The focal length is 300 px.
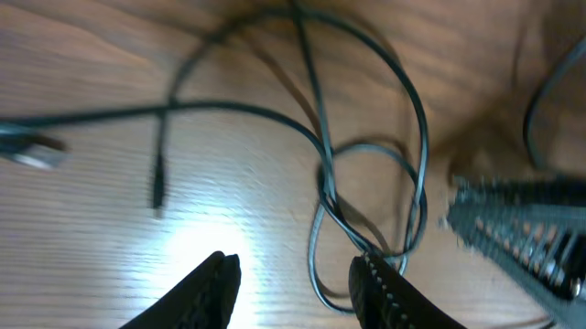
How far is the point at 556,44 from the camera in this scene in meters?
0.213

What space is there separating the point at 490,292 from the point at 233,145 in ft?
0.847

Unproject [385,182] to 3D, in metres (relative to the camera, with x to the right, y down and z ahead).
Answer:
(0.064, 0.012, 0.208)

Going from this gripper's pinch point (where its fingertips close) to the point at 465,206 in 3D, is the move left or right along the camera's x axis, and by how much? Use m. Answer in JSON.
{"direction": "right", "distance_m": 0.095}

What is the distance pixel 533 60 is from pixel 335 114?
0.155 m

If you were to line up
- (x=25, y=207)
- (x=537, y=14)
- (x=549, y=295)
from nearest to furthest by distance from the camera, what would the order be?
(x=549, y=295) < (x=25, y=207) < (x=537, y=14)

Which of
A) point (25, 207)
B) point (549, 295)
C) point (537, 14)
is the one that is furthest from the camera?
point (537, 14)

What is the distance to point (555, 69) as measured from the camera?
8.59 inches

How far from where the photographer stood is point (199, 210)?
0.601ft

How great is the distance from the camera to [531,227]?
0.486ft

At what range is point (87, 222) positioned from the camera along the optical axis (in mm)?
170

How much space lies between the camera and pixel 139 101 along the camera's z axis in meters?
0.161

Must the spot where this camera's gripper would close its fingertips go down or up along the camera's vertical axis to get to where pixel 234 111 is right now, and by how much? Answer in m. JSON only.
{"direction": "up", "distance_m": 0.065}

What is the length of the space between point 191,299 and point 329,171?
0.142 m

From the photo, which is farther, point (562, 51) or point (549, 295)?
point (562, 51)

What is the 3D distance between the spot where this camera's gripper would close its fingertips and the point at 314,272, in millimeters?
126

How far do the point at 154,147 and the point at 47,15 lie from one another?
0.258 feet

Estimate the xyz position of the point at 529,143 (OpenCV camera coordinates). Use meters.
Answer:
(0.183, -0.017, 0.229)

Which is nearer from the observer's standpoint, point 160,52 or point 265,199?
point 160,52

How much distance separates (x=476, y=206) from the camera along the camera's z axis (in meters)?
0.159

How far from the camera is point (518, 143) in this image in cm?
22.7

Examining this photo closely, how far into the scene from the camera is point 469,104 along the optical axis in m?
0.209

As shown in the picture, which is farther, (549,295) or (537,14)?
(537,14)

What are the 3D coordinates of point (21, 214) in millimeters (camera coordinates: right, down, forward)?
(-150, 27, 161)

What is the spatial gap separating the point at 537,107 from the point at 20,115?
0.332m

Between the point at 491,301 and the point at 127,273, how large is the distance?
296 millimetres

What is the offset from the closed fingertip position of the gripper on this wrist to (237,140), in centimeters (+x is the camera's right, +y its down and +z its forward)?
(-3.3, -4.8, 8.3)
